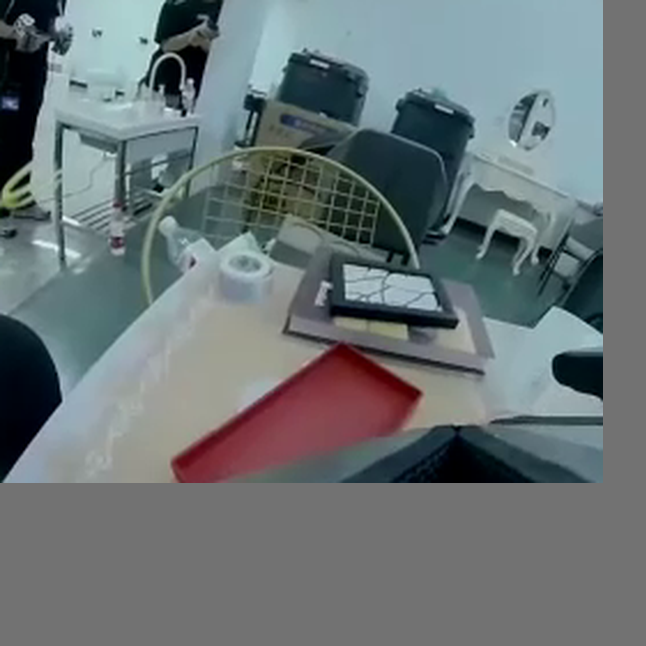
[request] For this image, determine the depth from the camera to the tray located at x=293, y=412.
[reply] approx. 0.29 meters
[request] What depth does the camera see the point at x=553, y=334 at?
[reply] approx. 0.30 meters
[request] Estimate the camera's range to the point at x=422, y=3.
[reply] approx. 2.43 meters
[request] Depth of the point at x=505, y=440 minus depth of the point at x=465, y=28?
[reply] approx. -2.33 meters
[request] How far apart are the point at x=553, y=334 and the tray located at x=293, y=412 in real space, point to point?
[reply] approx. 0.28 meters
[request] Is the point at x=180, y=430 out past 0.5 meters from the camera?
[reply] no
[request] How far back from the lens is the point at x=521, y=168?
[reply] approx. 2.64 meters
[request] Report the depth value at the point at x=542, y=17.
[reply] approx. 2.20 meters
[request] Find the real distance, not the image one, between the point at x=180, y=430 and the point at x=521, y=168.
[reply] approx. 3.22 meters
